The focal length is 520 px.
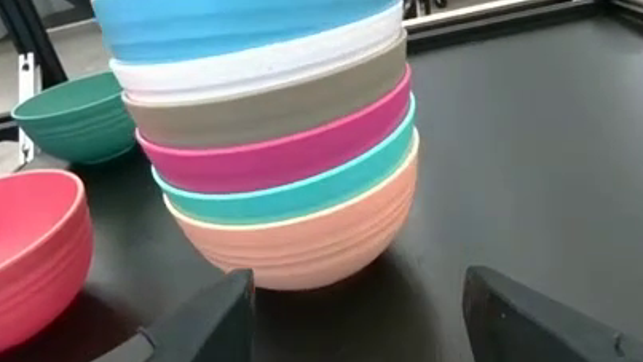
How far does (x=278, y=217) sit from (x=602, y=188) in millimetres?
218

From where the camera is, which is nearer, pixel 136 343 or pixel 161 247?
pixel 136 343

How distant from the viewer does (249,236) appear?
233mm

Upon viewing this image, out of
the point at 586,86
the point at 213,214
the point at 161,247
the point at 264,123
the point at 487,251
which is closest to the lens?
the point at 264,123

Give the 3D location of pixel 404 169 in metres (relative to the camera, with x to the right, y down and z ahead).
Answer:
(0.039, -0.005, 0.249)

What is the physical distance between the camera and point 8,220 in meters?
0.358

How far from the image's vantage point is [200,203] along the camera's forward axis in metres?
0.236

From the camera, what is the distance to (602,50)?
51.9 centimetres

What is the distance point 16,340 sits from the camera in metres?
0.283

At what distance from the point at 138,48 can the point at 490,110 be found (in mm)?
329

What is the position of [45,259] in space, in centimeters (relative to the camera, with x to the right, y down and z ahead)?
(-14.9, 4.2, 27.3)

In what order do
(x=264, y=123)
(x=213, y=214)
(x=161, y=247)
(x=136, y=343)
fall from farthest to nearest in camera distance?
(x=161, y=247)
(x=213, y=214)
(x=264, y=123)
(x=136, y=343)

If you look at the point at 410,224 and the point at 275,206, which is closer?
the point at 275,206

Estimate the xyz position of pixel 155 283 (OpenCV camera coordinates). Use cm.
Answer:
(-10.9, 6.7, 33.4)

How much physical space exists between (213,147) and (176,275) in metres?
0.150

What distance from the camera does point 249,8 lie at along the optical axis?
0.625 ft

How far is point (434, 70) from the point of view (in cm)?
56.5

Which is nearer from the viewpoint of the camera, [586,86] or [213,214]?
[213,214]

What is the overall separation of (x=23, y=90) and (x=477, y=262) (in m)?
0.585

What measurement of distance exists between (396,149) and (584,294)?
0.119 meters

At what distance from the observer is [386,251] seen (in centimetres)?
31.6

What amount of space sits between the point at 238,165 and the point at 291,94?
0.038 meters

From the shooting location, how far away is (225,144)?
0.713 ft
